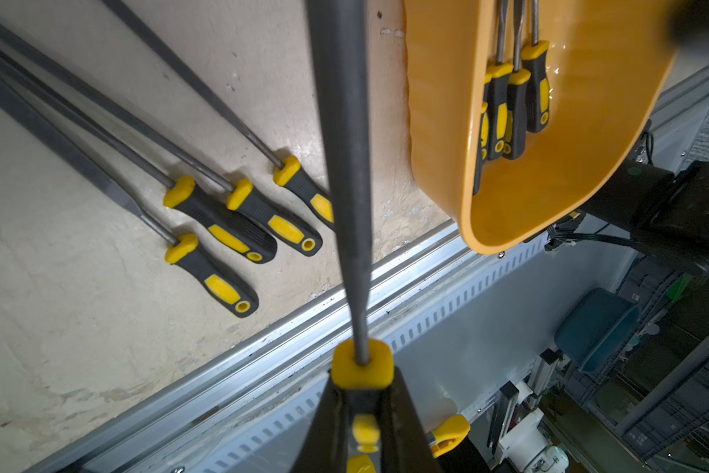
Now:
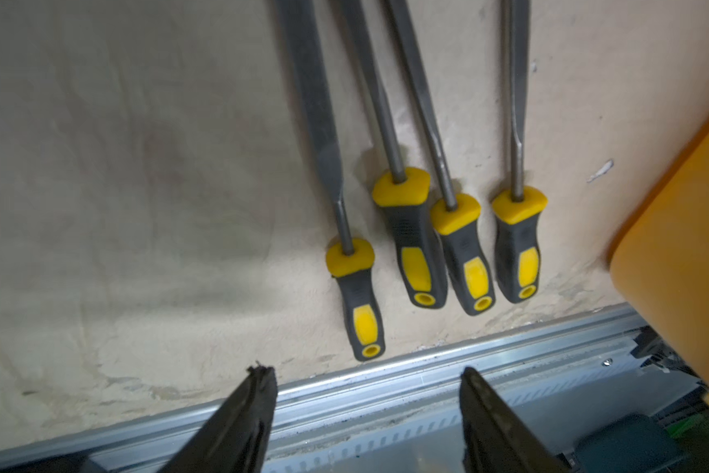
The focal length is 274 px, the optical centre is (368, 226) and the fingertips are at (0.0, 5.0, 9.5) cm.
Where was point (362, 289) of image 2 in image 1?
[201, 265]
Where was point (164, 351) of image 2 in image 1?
[93, 361]
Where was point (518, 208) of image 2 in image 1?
[281, 173]
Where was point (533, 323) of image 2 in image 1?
[401, 245]
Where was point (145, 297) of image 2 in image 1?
[52, 325]
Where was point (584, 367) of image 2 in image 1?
[483, 265]
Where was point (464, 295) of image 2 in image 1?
[289, 243]
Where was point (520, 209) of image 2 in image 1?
[282, 173]
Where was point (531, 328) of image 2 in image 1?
[403, 250]
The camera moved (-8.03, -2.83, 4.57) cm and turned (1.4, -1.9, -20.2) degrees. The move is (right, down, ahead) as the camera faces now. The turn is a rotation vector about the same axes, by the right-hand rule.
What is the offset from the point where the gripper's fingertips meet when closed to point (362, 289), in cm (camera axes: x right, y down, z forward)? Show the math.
Match in image 1: (201, 265)
Lens distortion: small
Without the rotation = (201, 265) rotated by (-1.4, 1.9, 20.2) degrees = (209, 213)
Parallax in x = 209 - 362 = -153 px
Pixels from centre = 209 - 368 = -159 px
Depth = (focal length · move right - pixels from centre · move ahead) / parallax = (274 · (-8.03) - (-159) · 4.57) / (-153) = (-2200.22 - (-726.63)) / (-153) = -1473.59 / (-153) = 9.6 cm
Right of the camera = (x - centre x) · depth / focal length = (362 - 368) · 9.6 / 274 = -0.2 cm
Down from the camera = (y - centre y) · depth / focal length = (289 - 226) · 9.6 / 274 = 2.2 cm
Offset = (right, down, depth) - fingertips = (-0.2, 2.2, 9.6) - (0.0, 5.0, 9.5) = (-0.2, -2.8, 0.1) cm
Is that point where the fingertips would close? no
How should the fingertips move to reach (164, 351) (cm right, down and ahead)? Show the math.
Match in image 1: (93, 361)
Lens distortion: small
Without the rotation = (93, 361) rotated by (-1.4, 1.9, 20.2) degrees = (79, 265)
Parallax in y = 265 - 351 = -86 px
Pixels from centre = 265 - 226 = 39 px
Depth = (focal length · move down - pixels from centre · move ahead) / parallax = (274 · (-2.83) - 39 · 4.57) / (-86) = (-775.42 - 178.23) / (-86) = -953.65 / (-86) = 11.1 cm
Right of the camera ≈ -8.2 cm
Down from the camera ≈ 4.8 cm
Offset = (right, down, depth) - fingertips = (-8.2, 4.8, 11.1) - (0.0, 5.0, 9.5) = (-8.2, -0.2, 1.6) cm
Is that point where the fingertips would close? no
